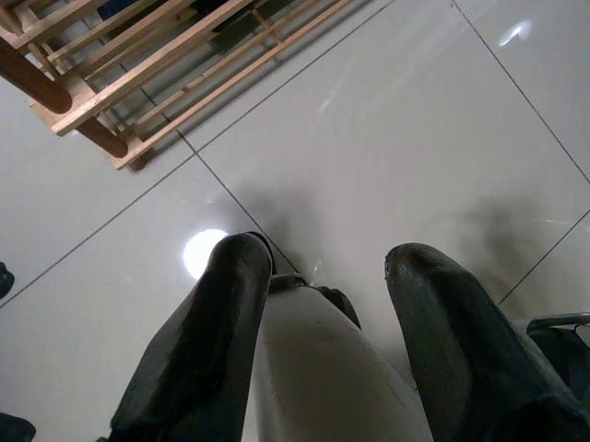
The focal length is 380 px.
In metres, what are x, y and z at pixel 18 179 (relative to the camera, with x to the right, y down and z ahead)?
(-0.428, -0.065, 0.575)

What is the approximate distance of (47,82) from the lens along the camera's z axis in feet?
1.152

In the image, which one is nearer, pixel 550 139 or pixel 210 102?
pixel 210 102

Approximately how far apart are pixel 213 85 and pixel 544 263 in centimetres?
71.0

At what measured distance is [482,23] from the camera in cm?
72.4

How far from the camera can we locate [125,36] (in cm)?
47.6

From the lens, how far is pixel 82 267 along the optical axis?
605 mm

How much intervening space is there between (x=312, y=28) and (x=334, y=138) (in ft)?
0.609

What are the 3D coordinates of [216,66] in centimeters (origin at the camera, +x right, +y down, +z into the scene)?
(-13.0, -24.6, 59.7)

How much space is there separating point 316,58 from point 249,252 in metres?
0.631

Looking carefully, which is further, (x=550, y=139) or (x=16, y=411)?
(x=550, y=139)

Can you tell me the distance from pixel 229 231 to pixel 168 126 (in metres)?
0.196

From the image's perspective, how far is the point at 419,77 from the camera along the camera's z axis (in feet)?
2.254

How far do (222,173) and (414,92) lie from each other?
37.7 cm

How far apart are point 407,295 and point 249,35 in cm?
63.0

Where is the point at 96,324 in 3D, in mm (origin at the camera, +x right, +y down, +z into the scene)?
(-327, 168, 608)

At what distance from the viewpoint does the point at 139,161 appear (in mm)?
611

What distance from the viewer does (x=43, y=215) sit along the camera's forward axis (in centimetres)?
59.0

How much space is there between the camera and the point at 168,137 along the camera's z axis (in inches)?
24.59

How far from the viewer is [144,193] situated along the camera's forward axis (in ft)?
2.045
